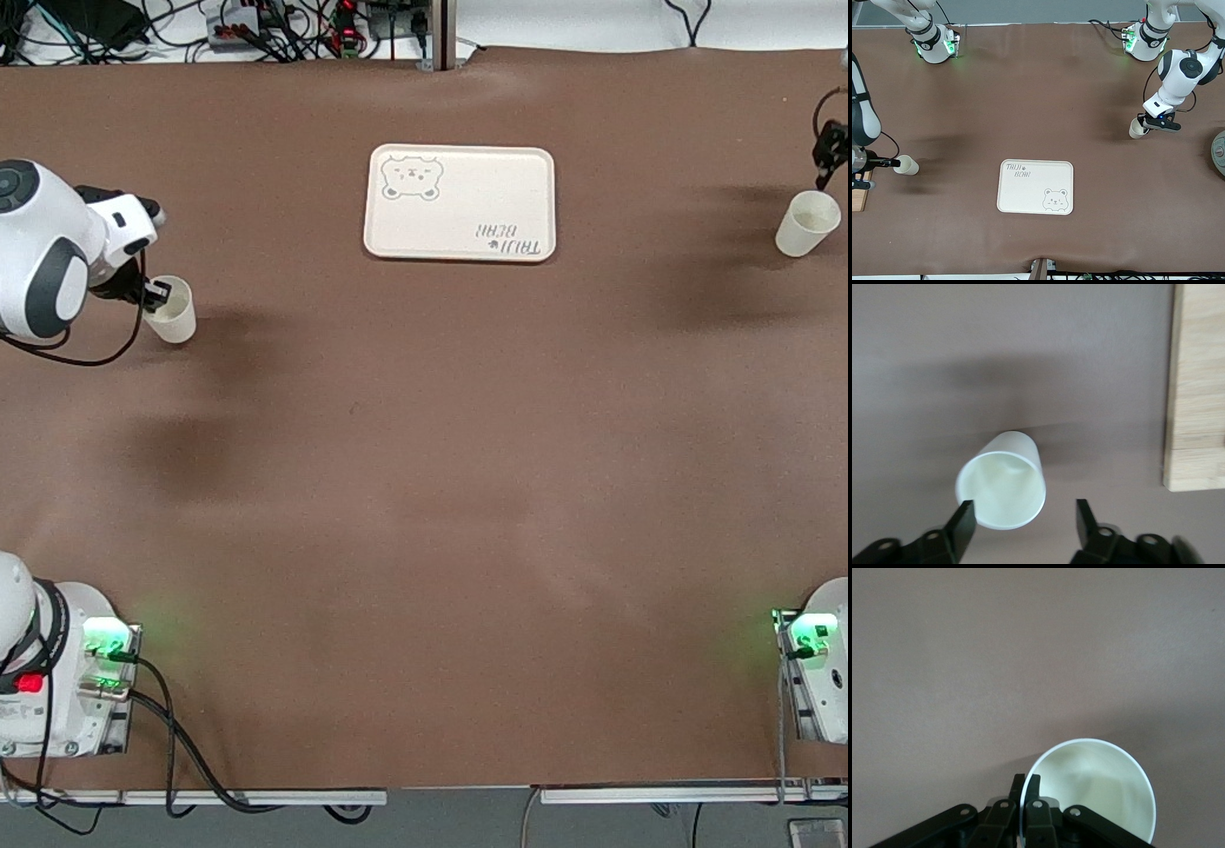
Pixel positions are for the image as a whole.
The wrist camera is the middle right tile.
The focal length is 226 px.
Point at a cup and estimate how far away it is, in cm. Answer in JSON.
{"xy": [1003, 488], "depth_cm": 22.7}
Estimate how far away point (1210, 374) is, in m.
0.217
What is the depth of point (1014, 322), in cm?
22.0
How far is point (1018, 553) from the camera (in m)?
0.308
